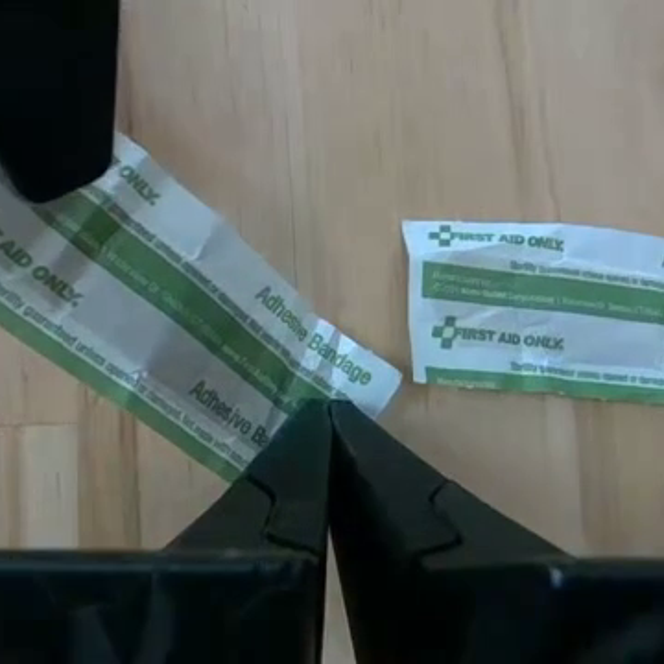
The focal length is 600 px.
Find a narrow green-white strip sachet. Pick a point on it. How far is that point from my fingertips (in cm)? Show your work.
Where the fingertips would meet: at (328, 441), depth ≈ 11.0 cm
Narrow green-white strip sachet: at (583, 312), depth ≈ 12.2 cm
Ahead = object depth - fingertip depth = 12.2 - 11.0 = 1.2 cm
Right of the fingertips ≈ 5.4 cm
Down from the fingertips ≈ -2.4 cm
Straight-line distance = √(ahead² + right² + down²) = √(1.2² + 5.4² + (-2.4)²) = 6.0 cm
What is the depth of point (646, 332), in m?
0.123
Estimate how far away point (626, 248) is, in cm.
12.3
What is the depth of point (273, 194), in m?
0.125
